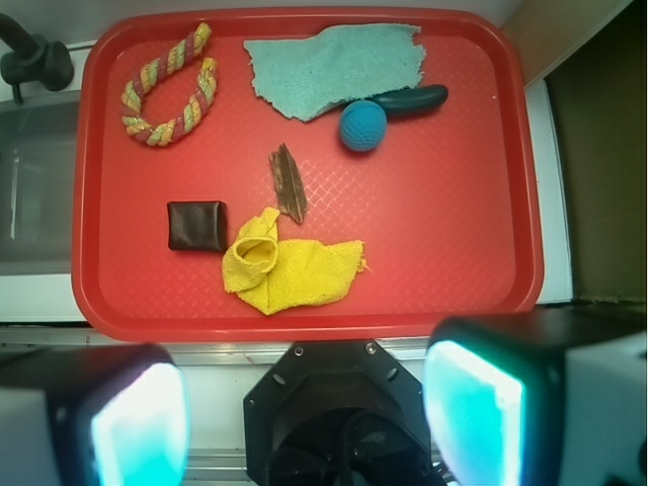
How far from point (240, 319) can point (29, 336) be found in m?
0.206

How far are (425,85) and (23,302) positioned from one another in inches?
17.05

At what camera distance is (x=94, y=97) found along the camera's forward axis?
292 millimetres

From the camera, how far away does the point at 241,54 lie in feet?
1.011

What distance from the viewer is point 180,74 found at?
0.305 m

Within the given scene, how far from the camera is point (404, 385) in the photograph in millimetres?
250

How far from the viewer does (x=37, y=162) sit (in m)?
0.306

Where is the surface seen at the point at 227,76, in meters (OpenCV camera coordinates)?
(-0.075, -0.160, 0.306)

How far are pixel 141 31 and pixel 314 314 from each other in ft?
1.011

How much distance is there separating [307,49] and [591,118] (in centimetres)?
26.9

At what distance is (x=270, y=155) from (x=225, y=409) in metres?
0.226

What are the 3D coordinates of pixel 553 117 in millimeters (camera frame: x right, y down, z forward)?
(249, -132, 319)

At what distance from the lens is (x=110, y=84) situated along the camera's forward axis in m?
0.304

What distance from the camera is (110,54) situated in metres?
0.299

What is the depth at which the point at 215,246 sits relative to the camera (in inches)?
10.79

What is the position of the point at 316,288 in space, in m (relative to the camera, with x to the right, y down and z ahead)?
(0.007, 0.033, 0.276)

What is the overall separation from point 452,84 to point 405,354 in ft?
0.838

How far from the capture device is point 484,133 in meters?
0.308
